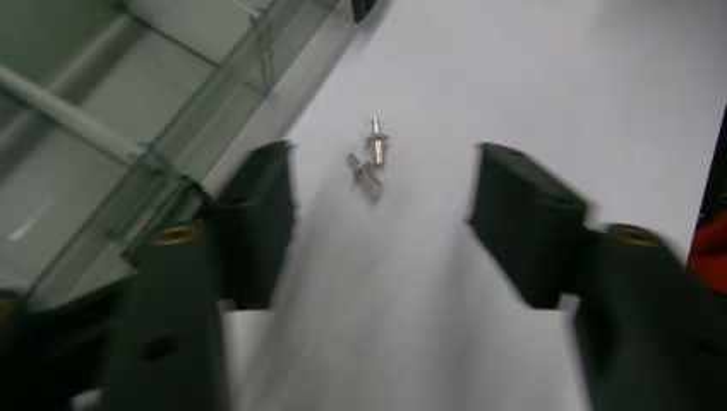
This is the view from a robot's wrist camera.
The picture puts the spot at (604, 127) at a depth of 16.3 cm.
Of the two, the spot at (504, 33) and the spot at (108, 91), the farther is the spot at (504, 33).
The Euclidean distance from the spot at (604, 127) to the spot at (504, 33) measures 6.1 cm.
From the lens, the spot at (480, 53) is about 16.3 cm away.
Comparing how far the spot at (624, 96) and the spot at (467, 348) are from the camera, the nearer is the spot at (467, 348).
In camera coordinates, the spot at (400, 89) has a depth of 15.2 cm.
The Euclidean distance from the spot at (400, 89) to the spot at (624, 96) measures 10.7 cm.
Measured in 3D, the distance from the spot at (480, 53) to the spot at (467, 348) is 12.2 cm.
